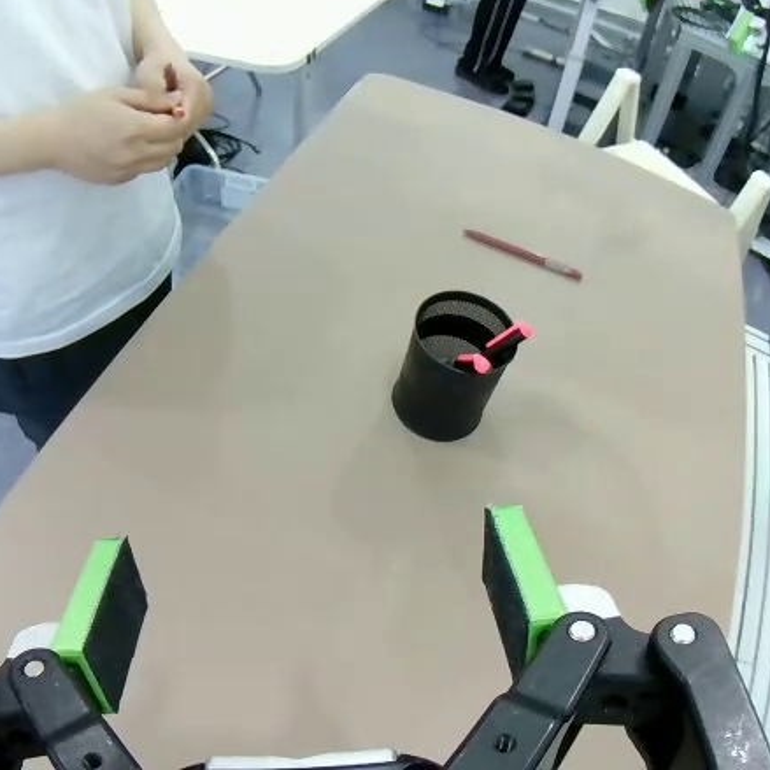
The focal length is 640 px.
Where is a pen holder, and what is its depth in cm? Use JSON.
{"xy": [455, 372], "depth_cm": 46.1}
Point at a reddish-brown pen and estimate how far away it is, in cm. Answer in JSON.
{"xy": [525, 255], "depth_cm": 67.5}
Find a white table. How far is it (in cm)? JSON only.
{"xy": [265, 0], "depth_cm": 108.9}
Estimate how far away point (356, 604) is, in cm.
44.5
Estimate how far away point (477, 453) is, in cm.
52.7
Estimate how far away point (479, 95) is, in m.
2.679
